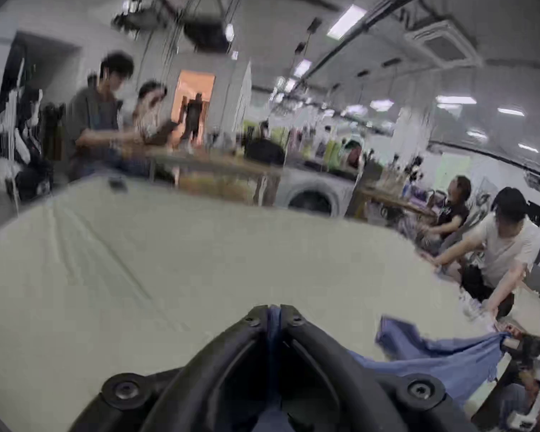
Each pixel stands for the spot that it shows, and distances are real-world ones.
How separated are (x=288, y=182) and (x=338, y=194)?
15.83 inches

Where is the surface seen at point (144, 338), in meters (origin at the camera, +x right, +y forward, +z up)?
(-0.238, 0.293, -0.232)

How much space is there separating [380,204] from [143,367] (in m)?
1.767

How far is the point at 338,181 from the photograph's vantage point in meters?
1.447

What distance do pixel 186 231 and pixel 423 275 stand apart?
3.759 feet

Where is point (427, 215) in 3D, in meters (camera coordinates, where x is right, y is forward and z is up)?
(1.420, 1.484, 0.012)

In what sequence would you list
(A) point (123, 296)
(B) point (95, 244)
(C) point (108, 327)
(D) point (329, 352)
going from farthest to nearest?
1. (B) point (95, 244)
2. (A) point (123, 296)
3. (C) point (108, 327)
4. (D) point (329, 352)

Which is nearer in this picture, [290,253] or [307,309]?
[307,309]

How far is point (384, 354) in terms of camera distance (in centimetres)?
37.3

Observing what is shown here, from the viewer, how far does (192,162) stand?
111.6 cm

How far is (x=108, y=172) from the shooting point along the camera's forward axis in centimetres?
107.6

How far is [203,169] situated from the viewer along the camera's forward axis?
3.725 feet

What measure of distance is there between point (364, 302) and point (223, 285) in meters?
0.439

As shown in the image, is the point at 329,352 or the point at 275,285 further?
the point at 275,285

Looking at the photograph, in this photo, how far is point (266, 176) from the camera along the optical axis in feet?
4.188

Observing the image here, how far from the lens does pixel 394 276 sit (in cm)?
77.4

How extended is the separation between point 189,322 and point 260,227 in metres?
0.635

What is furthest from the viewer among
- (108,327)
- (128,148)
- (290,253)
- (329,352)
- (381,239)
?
(381,239)

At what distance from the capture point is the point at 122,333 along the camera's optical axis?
0.279m

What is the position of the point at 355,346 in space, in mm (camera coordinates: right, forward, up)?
(205, 398, -314)

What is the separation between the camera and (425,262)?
1.009 meters

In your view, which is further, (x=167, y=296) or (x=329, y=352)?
(x=167, y=296)

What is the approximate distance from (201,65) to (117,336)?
674.9 centimetres
